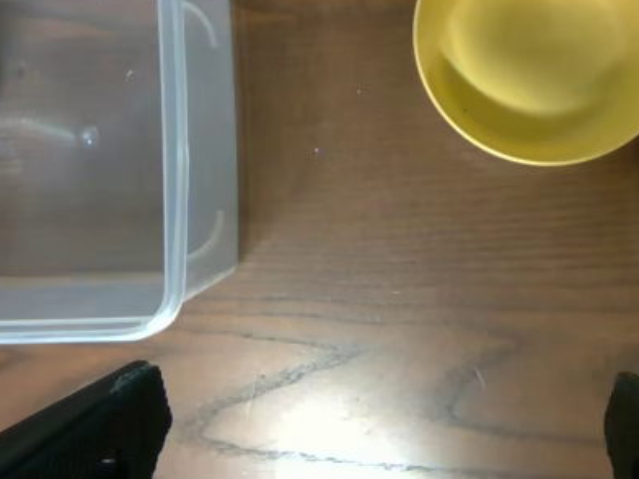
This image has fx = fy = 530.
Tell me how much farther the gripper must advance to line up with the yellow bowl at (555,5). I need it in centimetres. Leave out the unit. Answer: 21.9
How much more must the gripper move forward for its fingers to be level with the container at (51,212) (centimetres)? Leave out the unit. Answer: 19.8
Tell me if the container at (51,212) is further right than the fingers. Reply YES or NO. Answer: NO
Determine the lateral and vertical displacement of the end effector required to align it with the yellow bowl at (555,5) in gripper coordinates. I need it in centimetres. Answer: 8.9 right, 5.8 up
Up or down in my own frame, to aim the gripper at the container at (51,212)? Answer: down
